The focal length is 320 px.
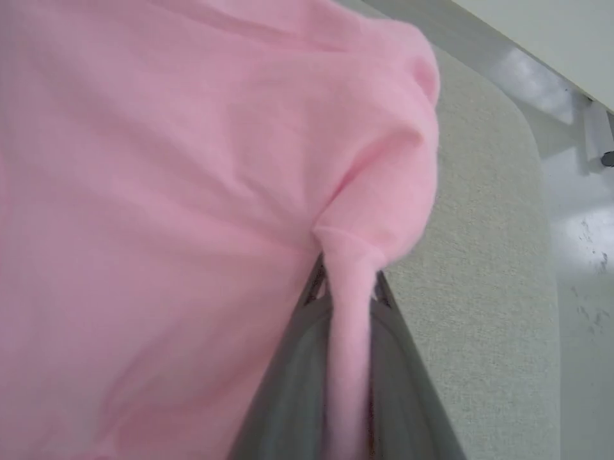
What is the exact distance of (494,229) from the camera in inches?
9.22

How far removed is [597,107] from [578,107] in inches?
2.54

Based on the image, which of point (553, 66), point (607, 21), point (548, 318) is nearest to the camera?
point (548, 318)

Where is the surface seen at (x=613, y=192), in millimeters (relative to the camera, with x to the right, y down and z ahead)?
(1098, -135, 1023)

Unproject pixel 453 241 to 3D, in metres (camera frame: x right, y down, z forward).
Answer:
(0.102, 0.008, 0.213)

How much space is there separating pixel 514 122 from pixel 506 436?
27.7 centimetres

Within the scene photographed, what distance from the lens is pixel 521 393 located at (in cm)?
20.2

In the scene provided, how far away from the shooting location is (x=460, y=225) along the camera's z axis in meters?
0.220

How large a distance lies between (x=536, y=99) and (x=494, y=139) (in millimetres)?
1037

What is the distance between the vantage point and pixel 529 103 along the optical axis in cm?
99.1

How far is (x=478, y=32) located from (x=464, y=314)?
996mm

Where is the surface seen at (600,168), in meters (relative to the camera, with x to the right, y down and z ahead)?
(1.058, -0.221, 1.035)

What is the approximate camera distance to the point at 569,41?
31.97 inches

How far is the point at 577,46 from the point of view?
81.6 cm

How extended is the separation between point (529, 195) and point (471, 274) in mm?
126

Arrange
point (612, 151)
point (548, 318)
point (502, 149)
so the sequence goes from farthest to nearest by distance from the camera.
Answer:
point (612, 151) > point (502, 149) > point (548, 318)

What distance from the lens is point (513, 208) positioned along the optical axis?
0.832 feet

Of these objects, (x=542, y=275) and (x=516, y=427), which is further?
(x=542, y=275)

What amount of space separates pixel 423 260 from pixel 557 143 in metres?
1.142

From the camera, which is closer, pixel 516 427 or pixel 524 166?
pixel 516 427

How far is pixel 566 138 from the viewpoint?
1014 millimetres

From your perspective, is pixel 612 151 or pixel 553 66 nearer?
pixel 553 66

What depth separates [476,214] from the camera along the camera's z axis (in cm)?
23.0
